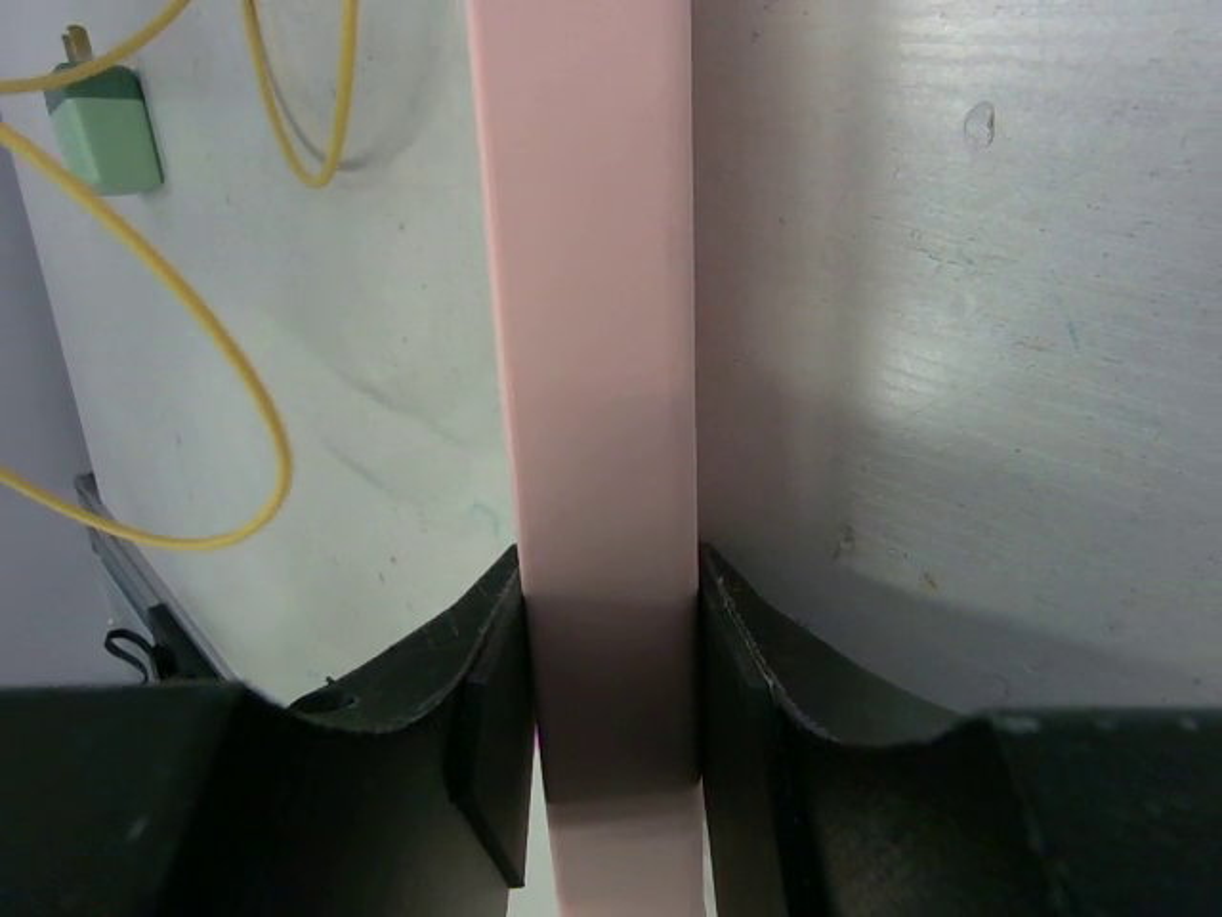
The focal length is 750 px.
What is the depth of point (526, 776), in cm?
11.8
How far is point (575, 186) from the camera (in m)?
0.093
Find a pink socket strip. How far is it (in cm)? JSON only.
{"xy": [583, 81], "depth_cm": 8.9}
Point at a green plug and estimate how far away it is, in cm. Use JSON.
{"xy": [100, 115], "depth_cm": 27.3}
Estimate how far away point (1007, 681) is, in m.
0.110
